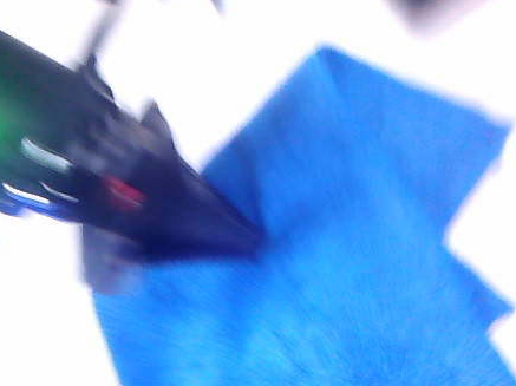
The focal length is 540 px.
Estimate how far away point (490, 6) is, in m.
0.227
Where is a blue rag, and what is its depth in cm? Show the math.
Pixel: (247, 358)
Endpoints: (103, 329), (465, 268)
Size in pixels = √((465 - 103)² + (329 - 268)²) = 367 px
Real size ≈ 16.4 cm
Depth = focal length · real size / size in pixels = 540 · 16.4 / 367 = 24.1 cm
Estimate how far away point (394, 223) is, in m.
0.220
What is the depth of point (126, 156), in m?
0.184
